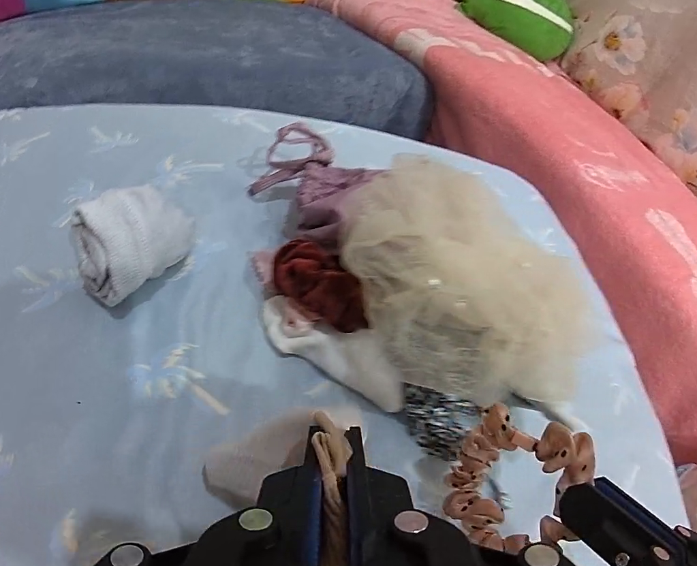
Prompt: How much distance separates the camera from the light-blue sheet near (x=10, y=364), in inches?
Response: Maybe 6.6 inches.

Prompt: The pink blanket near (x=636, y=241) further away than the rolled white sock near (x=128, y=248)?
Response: yes

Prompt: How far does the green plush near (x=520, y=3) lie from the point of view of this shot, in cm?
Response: Around 90.2 centimetres.

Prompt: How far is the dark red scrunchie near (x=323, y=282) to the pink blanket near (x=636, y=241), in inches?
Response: 17.5 inches or so.

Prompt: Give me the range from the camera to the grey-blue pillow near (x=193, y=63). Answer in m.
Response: Roughly 0.445 metres from the viewpoint.

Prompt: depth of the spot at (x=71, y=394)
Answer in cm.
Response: Looks like 17.1 centimetres.

